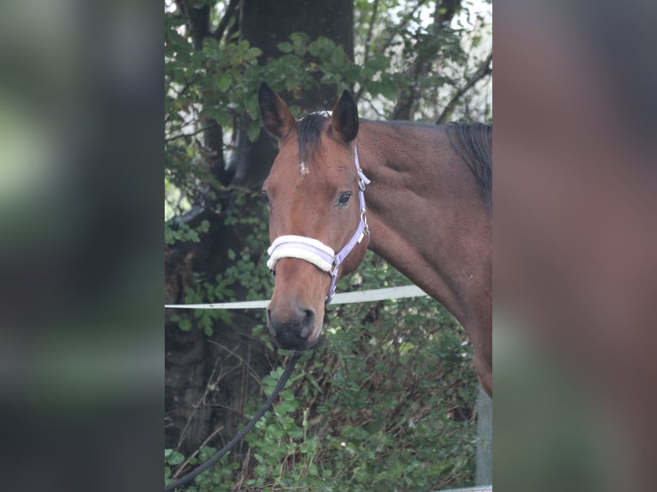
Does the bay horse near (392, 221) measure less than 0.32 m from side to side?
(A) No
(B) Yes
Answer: A
